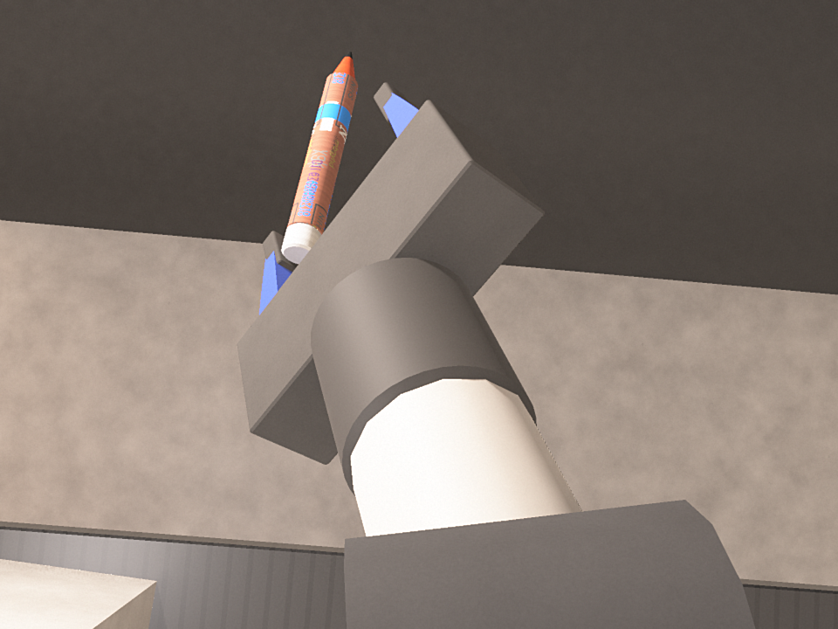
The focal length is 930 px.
Input: Give me the range from the camera to the marker located at (321, 162). Answer in centimeters. Roughly is fine. Digits only.
Output: 39
Input: Give me the range from the camera to the surface at (122, 610). Answer in centimeters. Roughly is fine. Digits only.
Output: 60
Input: Give me the range from the camera to the surface at (455, 217). Answer in centimeters. Roughly is fine. Digits only.
Output: 28
Input: Give me the range from the camera to the surface at (601, 284). Answer in centimeters. Roughly is fine. Digits only.
Output: 147
Input: Give me the range from the camera to the surface at (427, 604). Answer in centimeters. Roughly is fine. Digits only.
Output: 17
Input: Give me the range from the camera to the surface at (710, 598). Answer in centimeters. Roughly is fine. Digits only.
Output: 16
Input: Of the surface at (136, 582) and the surface at (481, 508), which is a longer way from the camera?
Output: surface at (136, 582)
Input: Any idea how far the surface at (710, 598) is from the marker located at (321, 162)? Answer in centimeters. Roughly is fine. Digits only.
Output: 27
